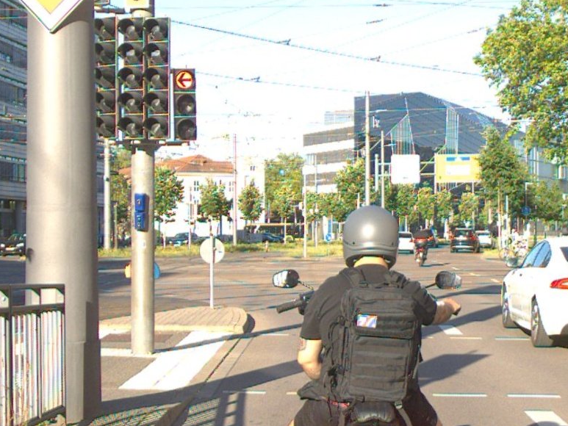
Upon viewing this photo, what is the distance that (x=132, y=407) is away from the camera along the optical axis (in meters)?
9.53

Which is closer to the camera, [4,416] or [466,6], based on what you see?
[4,416]

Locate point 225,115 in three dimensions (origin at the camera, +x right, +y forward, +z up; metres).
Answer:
(-2.18, 44.42, 3.45)

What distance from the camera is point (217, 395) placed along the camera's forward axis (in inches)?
426

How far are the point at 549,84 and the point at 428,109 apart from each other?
2061 cm

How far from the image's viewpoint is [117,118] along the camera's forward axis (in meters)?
13.7

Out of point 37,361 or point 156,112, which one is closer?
point 37,361

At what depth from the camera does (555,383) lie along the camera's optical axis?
1176 cm

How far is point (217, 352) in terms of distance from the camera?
1443 cm

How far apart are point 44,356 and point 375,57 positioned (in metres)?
22.8

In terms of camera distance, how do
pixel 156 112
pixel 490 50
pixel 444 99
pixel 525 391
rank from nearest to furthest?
pixel 525 391
pixel 156 112
pixel 444 99
pixel 490 50

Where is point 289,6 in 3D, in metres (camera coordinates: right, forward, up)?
(0.11, 25.81, 4.25)

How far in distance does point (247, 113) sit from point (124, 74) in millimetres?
34039

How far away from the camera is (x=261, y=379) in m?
12.0

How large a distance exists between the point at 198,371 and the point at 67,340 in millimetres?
4173

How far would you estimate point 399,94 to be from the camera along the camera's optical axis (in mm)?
36524

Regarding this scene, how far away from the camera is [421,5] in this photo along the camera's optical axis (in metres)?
26.8

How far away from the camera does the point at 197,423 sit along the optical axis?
9.29m

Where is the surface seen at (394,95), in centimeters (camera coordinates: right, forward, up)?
(340, 3642, 344)

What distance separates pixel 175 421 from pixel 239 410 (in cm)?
84

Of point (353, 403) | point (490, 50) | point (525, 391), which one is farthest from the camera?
point (490, 50)

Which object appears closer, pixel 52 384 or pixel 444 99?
pixel 52 384

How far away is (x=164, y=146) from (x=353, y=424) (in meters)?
9.39
